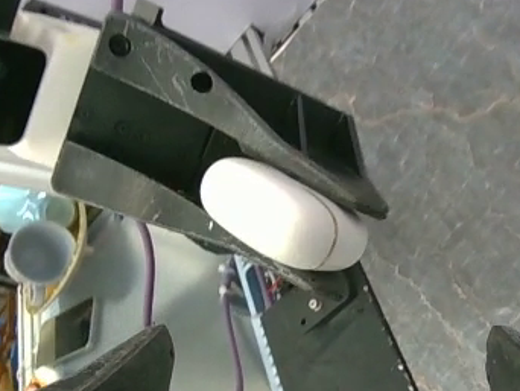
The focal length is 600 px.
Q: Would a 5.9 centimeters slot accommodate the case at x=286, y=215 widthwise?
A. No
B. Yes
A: B.
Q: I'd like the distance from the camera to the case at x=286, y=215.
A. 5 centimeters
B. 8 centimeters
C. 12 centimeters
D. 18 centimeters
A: D.
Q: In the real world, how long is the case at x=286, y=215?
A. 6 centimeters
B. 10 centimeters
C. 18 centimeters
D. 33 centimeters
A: A.
